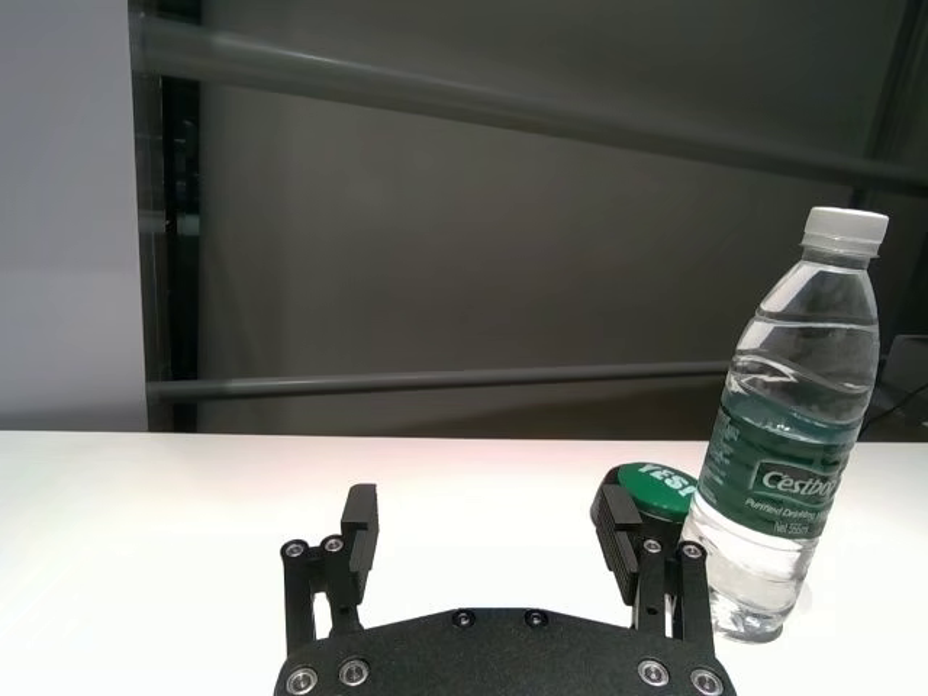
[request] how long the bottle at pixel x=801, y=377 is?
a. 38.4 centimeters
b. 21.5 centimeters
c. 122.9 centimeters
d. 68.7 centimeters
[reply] b. 21.5 centimeters
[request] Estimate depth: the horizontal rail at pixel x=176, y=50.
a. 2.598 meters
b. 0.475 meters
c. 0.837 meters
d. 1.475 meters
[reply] b. 0.475 meters
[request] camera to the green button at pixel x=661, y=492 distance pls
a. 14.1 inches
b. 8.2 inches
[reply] a. 14.1 inches
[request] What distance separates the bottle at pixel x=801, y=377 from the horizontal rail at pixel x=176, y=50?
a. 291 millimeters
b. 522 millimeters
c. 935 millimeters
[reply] b. 522 millimeters
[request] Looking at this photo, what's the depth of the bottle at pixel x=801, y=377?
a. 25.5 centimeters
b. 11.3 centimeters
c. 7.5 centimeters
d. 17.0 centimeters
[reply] a. 25.5 centimeters
